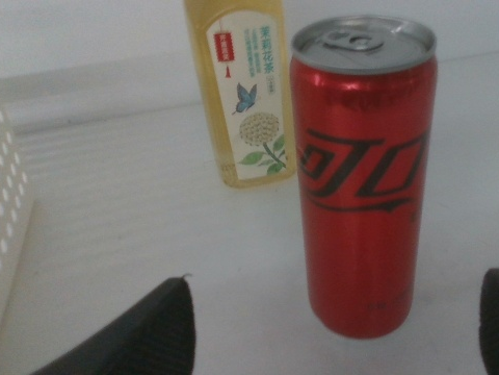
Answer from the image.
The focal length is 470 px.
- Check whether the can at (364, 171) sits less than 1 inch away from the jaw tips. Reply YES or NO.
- NO
